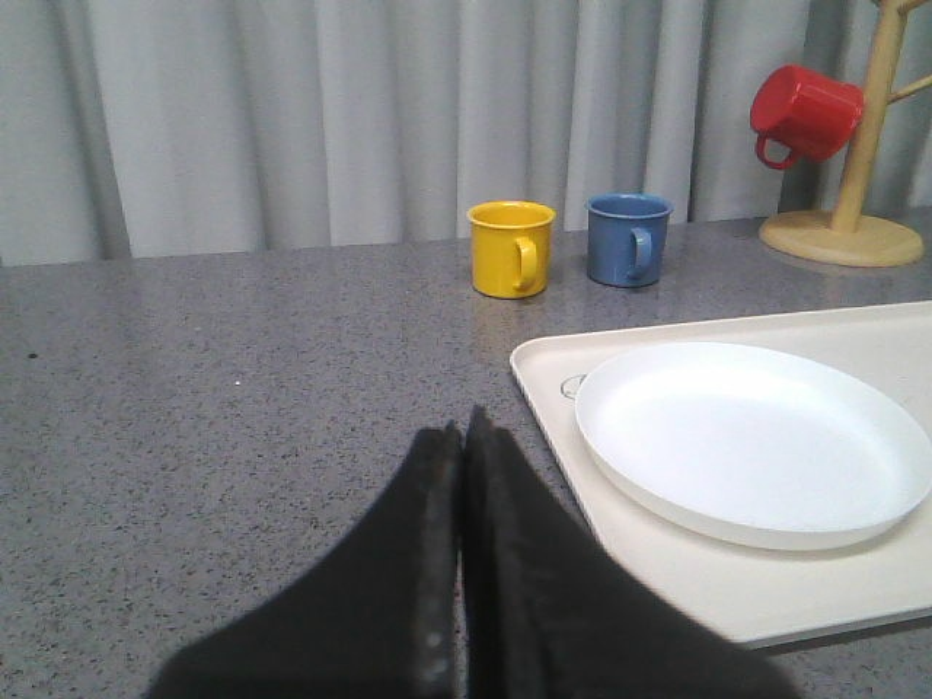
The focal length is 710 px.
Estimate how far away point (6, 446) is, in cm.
43.2
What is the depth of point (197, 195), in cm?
72.7
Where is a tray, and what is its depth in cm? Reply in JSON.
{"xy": [759, 596], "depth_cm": 31.5}
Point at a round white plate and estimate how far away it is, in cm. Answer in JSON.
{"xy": [749, 444], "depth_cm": 41.9}
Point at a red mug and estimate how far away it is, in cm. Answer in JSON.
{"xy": [804, 109], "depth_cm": 65.6}
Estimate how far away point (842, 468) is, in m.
0.40
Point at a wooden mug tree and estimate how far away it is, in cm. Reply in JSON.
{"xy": [839, 236], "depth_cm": 73.5}
